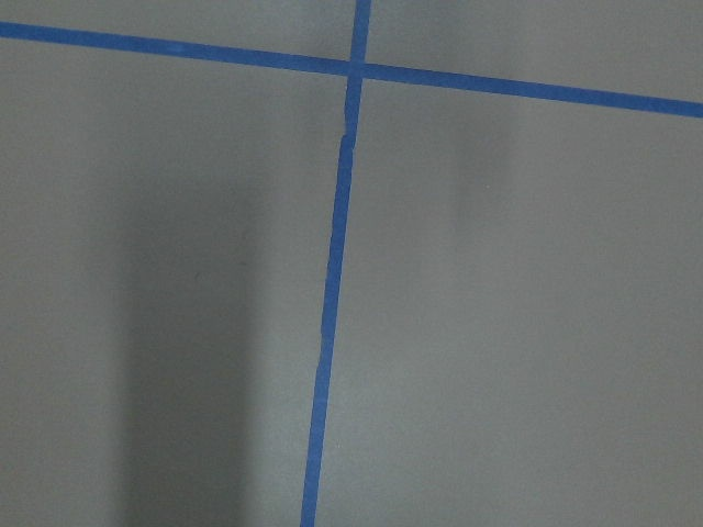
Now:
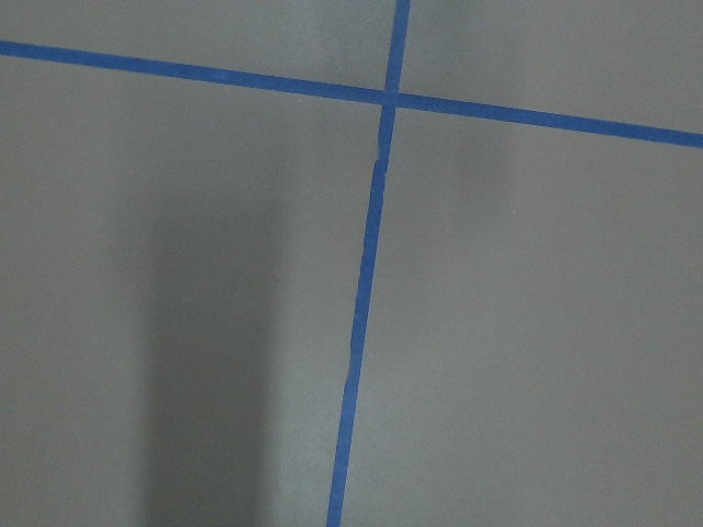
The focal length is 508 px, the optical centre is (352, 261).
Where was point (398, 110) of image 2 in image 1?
[364, 81]
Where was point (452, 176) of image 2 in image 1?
[423, 150]
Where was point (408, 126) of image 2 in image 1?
[375, 99]
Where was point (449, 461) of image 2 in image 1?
[426, 447]
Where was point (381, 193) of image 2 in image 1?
[349, 170]
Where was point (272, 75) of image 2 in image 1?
[231, 46]
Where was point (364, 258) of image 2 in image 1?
[333, 239]
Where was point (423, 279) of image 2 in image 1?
[395, 259]
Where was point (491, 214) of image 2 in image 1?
[465, 190]
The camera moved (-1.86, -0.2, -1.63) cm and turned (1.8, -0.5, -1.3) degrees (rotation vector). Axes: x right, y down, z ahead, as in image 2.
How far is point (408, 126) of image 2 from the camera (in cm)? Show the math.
Same point in image 1: (375, 99)
Lens distortion: small
Without the rotation = (375, 99) rotated by (-1.8, 0.5, 1.3) degrees = (383, 117)
Shift in x = 383 - 408 = -25 px
Pixels from centre = 383 - 352 = 31 px
Depth = (focal length * move right - pixels from centre * move ahead) / shift = (508 * (-1.86) - 31 * (-1.63)) / (-25) = (-944.88 - (-50.53)) / (-25) = -894.35 / (-25) = 35.8 cm
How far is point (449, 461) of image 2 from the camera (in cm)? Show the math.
Same point in image 1: (426, 447)
Lens distortion: small
Without the rotation = (426, 447) rotated by (-1.8, 0.5, 1.3) degrees = (427, 467)
Shift in x = 427 - 449 = -22 px
Pixels from centre = 427 - 352 = 75 px
Depth = (focal length * move right - pixels from centre * move ahead) / shift = (508 * (-1.86) - 75 * (-1.63)) / (-22) = (-944.88 - (-122.25)) / (-22) = -822.63 / (-22) = 37.4 cm
